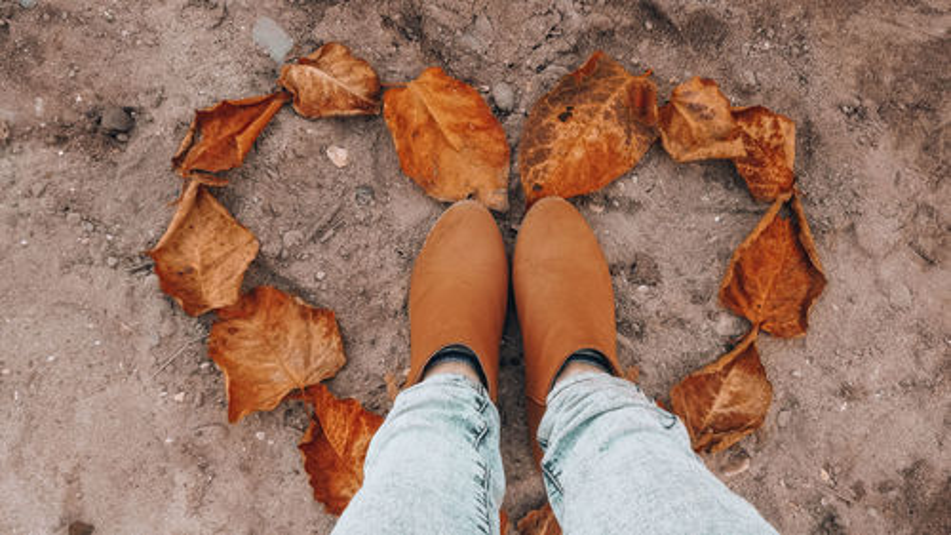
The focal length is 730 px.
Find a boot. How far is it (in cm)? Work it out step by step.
Position in the image: (560, 299)
Edge pixels: (539, 461), (562, 198)
Apparent size = √((562 − 539)² + (461 − 198)²) = 264 px
Actual size ≈ 24.9 cm
Depth = focal length × actual size / apparent size = 730 × 24.9 / 264 = 68.9 cm
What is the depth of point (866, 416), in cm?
69.8
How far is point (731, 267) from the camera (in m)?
0.68
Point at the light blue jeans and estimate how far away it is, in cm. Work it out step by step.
Position in the image: (581, 465)
Edge pixels: (368, 457), (756, 511)
Apparent size = √((756 − 368)² + (511 − 457)²) = 392 px
Actual size ≈ 27.8 cm
Depth = focal length × actual size / apparent size = 730 × 27.8 / 392 = 51.8 cm
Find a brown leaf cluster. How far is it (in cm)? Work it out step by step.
Position in the image: (480, 168)
Edge pixels: (155, 259), (799, 208)
Apparent size = √((799 − 155)² + (259 − 208)²) = 646 px
Actual size ≈ 60.1 cm
Depth = focal length × actual size / apparent size = 730 × 60.1 / 646 = 67.9 cm
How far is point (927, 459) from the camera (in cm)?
69.8
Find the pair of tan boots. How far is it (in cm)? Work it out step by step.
Position in the image: (537, 288)
Edge pixels: (411, 284), (613, 305)
Apparent size = √((613 − 411)² + (305 − 284)²) = 203 px
Actual size ≈ 19.2 cm
Depth = focal length × actual size / apparent size = 730 × 19.2 / 203 = 69.0 cm
